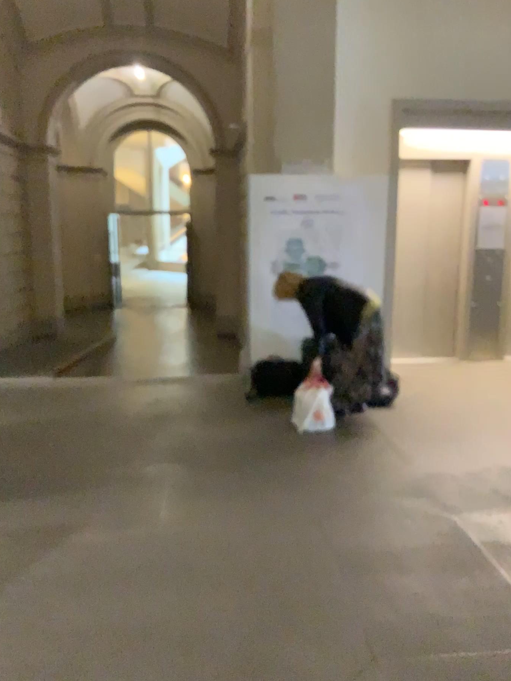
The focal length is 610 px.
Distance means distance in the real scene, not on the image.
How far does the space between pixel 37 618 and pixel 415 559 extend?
1631mm

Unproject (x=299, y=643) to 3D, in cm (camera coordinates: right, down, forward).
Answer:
(16, 110, 224)

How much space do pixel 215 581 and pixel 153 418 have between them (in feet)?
7.52

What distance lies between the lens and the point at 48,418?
476 cm

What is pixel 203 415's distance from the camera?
16.0ft

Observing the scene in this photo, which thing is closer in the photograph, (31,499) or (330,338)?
(31,499)

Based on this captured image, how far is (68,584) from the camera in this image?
8.53ft

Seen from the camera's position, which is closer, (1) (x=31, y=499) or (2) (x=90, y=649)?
(2) (x=90, y=649)

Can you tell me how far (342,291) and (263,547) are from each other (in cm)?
233

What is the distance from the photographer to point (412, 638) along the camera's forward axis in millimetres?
2275

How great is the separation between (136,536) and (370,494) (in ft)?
4.34

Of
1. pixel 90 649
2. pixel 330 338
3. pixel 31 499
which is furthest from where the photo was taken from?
pixel 330 338

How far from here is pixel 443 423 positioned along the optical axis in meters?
4.68

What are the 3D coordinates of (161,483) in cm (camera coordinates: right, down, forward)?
(-55, 84, 361)

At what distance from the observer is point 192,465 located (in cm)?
388

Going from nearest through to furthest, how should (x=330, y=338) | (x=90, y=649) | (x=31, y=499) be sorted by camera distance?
1. (x=90, y=649)
2. (x=31, y=499)
3. (x=330, y=338)

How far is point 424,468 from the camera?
3.82 m

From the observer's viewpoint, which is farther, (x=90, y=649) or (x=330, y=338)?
(x=330, y=338)

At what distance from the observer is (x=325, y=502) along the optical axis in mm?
3362

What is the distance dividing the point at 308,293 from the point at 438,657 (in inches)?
118

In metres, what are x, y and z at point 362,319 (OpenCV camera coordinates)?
(0.81, -0.16, 4.65)

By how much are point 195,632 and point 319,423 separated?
236 centimetres

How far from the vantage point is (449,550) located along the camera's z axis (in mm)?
2870
